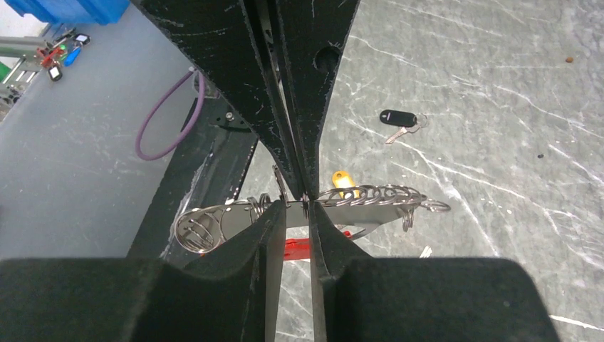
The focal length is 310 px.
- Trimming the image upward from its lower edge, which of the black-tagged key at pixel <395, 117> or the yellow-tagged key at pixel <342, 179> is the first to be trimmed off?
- the yellow-tagged key
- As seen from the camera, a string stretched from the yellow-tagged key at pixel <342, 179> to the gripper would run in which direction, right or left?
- left
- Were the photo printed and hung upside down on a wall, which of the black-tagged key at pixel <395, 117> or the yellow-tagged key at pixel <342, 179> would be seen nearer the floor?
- the black-tagged key
